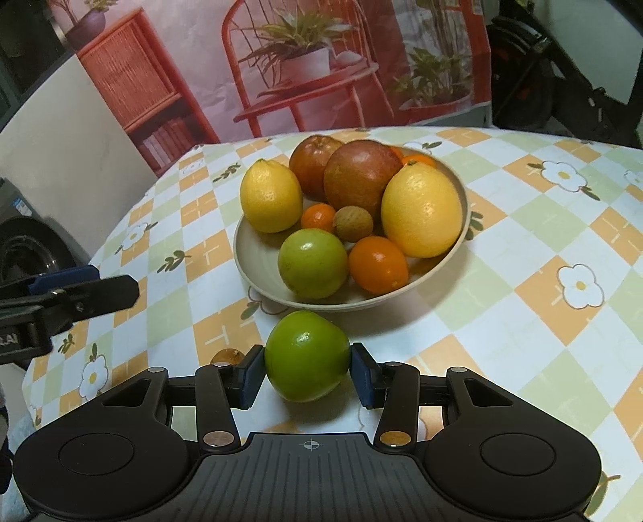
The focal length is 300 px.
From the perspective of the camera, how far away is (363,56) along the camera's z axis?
0.698 meters

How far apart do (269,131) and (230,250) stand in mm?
651

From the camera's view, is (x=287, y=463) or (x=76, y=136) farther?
(x=76, y=136)

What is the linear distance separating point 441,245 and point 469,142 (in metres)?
0.206

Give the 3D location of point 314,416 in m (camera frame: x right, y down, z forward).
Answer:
(0.004, 0.082, 0.169)

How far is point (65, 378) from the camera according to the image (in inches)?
10.67

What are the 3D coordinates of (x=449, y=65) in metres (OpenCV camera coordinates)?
(0.491, -0.753, 0.757)

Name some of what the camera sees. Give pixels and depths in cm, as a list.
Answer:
- green fruit [308, 355]: 12.3 cm

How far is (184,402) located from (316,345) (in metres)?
0.059

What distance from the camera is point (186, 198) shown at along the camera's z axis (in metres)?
0.415

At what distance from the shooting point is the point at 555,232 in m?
0.180

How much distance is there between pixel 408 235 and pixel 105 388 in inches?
12.15

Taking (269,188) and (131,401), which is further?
(269,188)

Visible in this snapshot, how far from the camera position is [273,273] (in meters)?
0.246

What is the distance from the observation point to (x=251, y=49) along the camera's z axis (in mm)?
608

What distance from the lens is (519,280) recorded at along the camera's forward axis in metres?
0.173

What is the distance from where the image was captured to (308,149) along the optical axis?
0.823 ft

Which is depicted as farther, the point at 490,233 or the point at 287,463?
the point at 490,233
